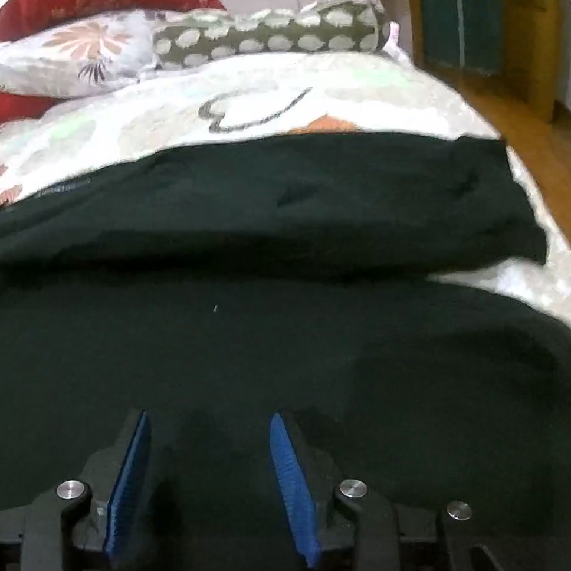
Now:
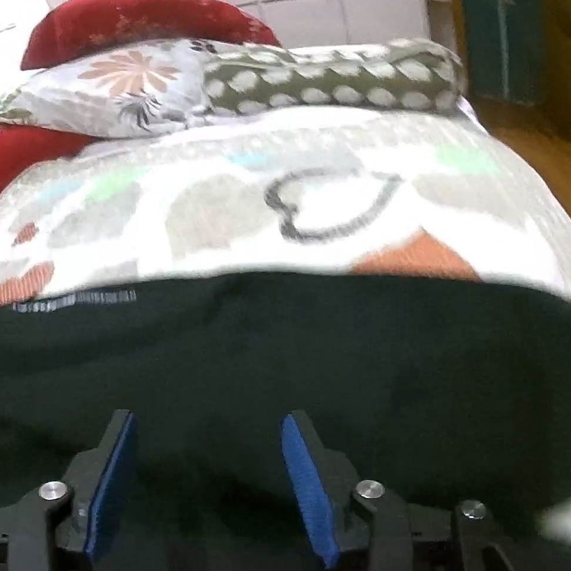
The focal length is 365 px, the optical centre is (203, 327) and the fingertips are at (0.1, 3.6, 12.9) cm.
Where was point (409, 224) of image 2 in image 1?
[315, 113]
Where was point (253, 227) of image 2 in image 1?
[187, 132]
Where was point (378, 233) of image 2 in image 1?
[287, 120]
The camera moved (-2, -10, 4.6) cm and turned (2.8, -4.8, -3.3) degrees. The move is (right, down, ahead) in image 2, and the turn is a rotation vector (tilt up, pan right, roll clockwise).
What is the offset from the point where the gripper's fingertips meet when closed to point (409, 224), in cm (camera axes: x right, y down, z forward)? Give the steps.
Same point in image 1: (315, 113)
Lens distortion: too large to triangulate
Depth ~ 24.1 cm
Right of the camera ~ 15.8 cm
Down from the camera ~ -7.9 cm
From the fingertips = (right, down, depth) - fingertips = (15.8, -7.9, 24.1) - (0.1, 3.6, 12.9) = (15.7, -11.5, 11.2) cm
Would closing now pinch that exact spot? no
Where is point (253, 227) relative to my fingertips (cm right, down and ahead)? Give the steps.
Same point in image 1: (187, 132)
Lens distortion: too large to triangulate
Depth ~ 29.9 cm
Right of the camera ~ 4.3 cm
Down from the camera ~ -8.5 cm
From the fingertips = (right, down, depth) - fingertips = (4.3, -8.5, 29.9) - (0.1, 3.6, 12.9) = (4.2, -12.1, 17.0) cm
Would closing now pinch that exact spot? no
